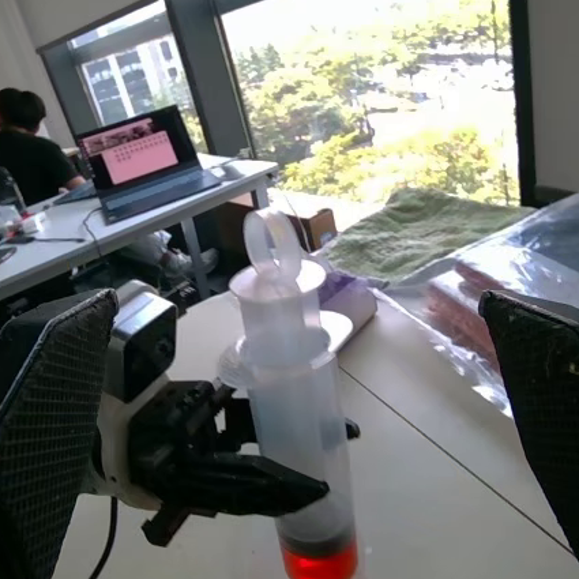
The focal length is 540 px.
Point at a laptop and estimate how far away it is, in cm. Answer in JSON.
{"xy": [143, 160], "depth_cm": 167.3}
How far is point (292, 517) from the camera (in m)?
0.27
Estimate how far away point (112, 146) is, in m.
1.65
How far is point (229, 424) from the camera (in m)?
0.31
